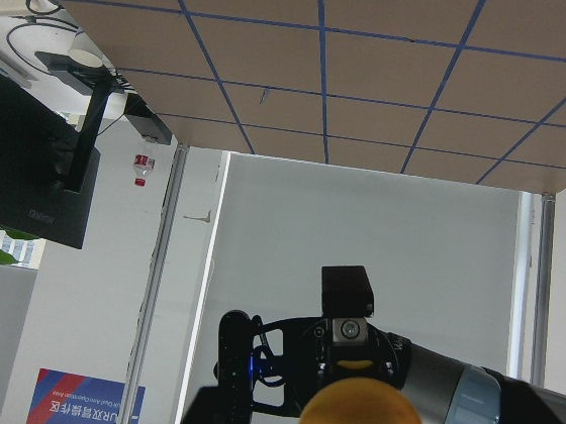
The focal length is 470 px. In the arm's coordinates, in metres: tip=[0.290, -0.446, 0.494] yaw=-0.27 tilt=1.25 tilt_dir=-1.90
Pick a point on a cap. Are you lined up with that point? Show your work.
Cap: at (361, 423)
Where the gripper would land if lowered vertically: above the picture
Gap right in the picture ≈ 0.009 m
Gap up in the picture ≈ -0.074 m
Picture right, in the arm's axes = (cos(yaw), sin(yaw)) = (cos(-0.27), sin(-0.27)) = (0.964, -0.267)
Picture up, in the arm's axes = (-sin(yaw), cos(yaw)) = (0.267, 0.964)
Move = gap right × picture right + gap up × picture up = 0.009 × (0.964, -0.267) + (-0.074) × (0.267, 0.964) = (-0.011, -0.074) m
New position = tip + move = (0.290, -0.446) + (-0.011, -0.074) = (0.279, -0.520) m
Distance to move = √((-0.011)² + (-0.074)²) = 0.075 m
Lined up (within 0.02 m)? 0.075 ≥ 0.02, so no
